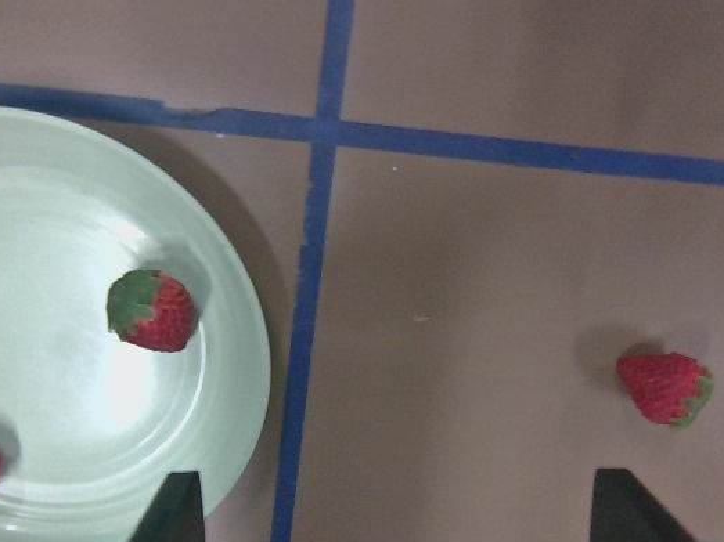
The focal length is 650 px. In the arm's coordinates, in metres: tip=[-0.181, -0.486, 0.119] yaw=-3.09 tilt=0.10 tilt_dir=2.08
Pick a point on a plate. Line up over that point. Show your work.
Plate: at (21, 221)
Spot straight below the gripper: (368, 332)
Gap right in the image ≈ -0.136 m
Gap up in the image ≈ 0.053 m
Image right, in the arm's axes = (cos(yaw), sin(yaw)) = (cos(-3.09), sin(-3.09)) = (-0.999, -0.052)
Image up, in the arm's axes = (-sin(yaw), cos(yaw)) = (0.052, -0.999)
Move = gap right × image right + gap up × image up = -0.136 × (-0.999, -0.052) + 0.053 × (0.052, -0.999) = (0.139, -0.046) m
Goal = tip + move = (-0.181, -0.486) + (0.139, -0.046) = (-0.042, -0.532) m
Length of the move = √(0.139² + (-0.046)²) = 0.146 m
Lined up to begin with (within 0.02 m)? 0.146 ≥ 0.02, so no
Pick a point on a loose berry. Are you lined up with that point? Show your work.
Loose berry: at (666, 386)
Spot straight below the gripper: (368, 332)
Gap right in the image ≈ 0.122 m
Gap up in the image ≈ -0.020 m
Image right, in the arm's axes = (cos(yaw), sin(yaw)) = (cos(-3.09), sin(-3.09)) = (-0.999, -0.052)
Image up, in the arm's axes = (-sin(yaw), cos(yaw)) = (0.052, -0.999)
Move = gap right × image right + gap up × image up = 0.122 × (-0.999, -0.052) + (-0.020) × (0.052, -0.999) = (-0.123, 0.014) m
Goal = tip + move = (-0.181, -0.486) + (-0.123, 0.014) = (-0.304, -0.472) m
Length of the move = √((-0.123)² + 0.014²) = 0.124 m
Lined up (within 0.02 m)? 0.124 ≥ 0.02, so no
